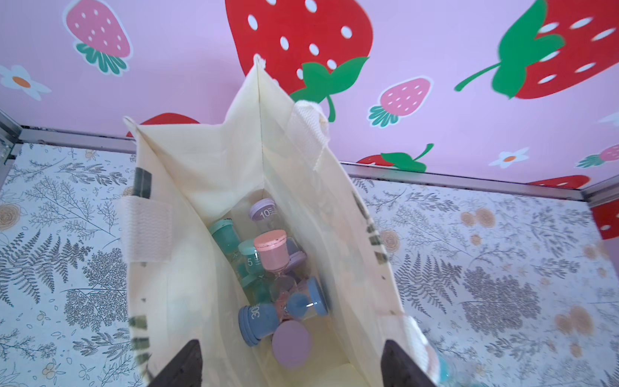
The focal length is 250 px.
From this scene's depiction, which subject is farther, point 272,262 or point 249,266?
point 249,266

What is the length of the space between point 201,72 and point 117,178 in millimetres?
224

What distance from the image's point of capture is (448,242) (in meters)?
0.461

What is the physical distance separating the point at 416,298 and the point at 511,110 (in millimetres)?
300

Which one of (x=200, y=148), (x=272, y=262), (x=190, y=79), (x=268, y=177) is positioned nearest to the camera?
(x=200, y=148)

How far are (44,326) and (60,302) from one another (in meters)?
0.030

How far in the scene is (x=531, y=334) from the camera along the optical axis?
42.2 cm

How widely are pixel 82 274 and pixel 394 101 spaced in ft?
1.666

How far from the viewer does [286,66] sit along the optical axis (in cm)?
32.9

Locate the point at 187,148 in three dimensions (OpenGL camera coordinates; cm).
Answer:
(-9.1, 3.1, -18.2)

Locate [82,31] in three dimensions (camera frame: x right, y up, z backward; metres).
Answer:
(-0.272, 0.182, -0.292)

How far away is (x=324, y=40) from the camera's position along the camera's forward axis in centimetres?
30.3

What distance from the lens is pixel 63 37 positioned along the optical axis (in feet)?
0.976

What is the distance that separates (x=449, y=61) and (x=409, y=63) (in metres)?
0.049

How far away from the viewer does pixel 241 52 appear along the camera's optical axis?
0.314m

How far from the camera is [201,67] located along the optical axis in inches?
12.98

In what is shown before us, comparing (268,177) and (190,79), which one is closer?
(268,177)

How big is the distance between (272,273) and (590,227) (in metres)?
0.646

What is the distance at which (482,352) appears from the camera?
0.396 meters

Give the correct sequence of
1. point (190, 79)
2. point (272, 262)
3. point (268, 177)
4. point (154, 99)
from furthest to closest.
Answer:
point (154, 99) > point (190, 79) > point (268, 177) > point (272, 262)

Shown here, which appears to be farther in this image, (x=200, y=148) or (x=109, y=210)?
(x=109, y=210)

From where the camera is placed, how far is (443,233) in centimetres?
46.6

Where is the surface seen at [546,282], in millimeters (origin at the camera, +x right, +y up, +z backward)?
(421, -150, -466)
